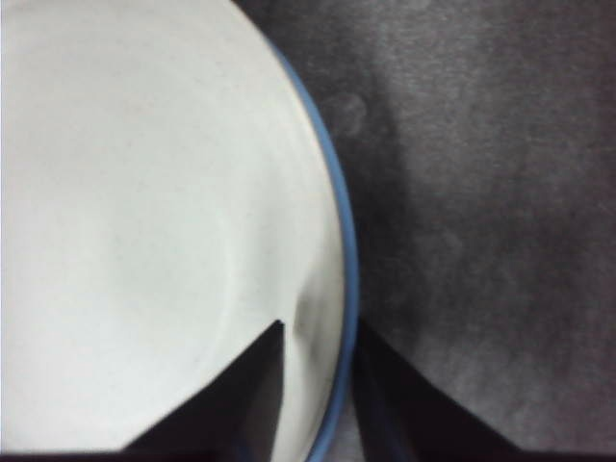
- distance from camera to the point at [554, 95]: 0.122 metres.
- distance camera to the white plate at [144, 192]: 0.149 metres.
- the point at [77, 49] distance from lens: 0.154 metres.
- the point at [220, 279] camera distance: 0.141 metres.
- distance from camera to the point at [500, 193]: 0.125 metres.
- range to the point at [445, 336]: 0.128 metres.
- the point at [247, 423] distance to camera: 0.080 metres.
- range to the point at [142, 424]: 0.152 metres.
